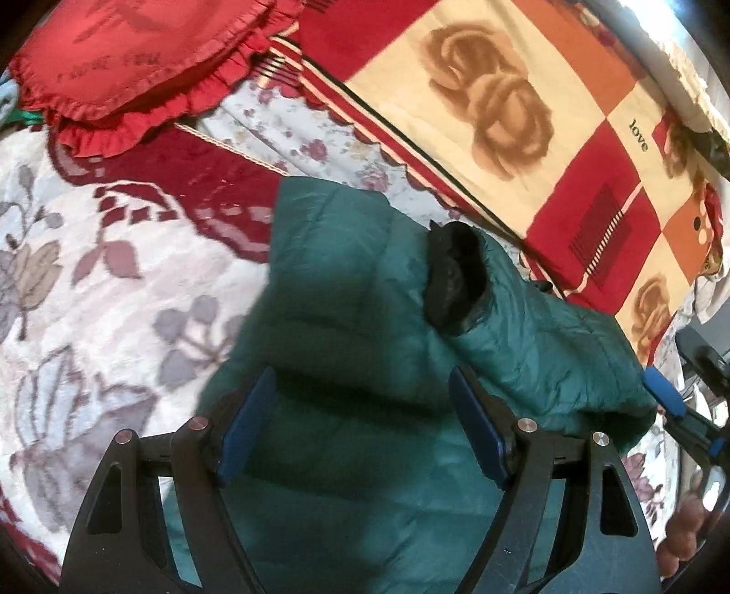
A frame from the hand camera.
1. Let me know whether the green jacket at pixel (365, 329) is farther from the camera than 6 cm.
Yes.
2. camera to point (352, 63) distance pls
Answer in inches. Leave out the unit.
8.6
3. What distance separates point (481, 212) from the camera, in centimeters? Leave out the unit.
27.8
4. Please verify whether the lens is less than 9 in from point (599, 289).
No.
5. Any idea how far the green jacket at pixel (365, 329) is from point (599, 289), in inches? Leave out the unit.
16.0
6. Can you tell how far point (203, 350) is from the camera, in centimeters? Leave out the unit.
14.9
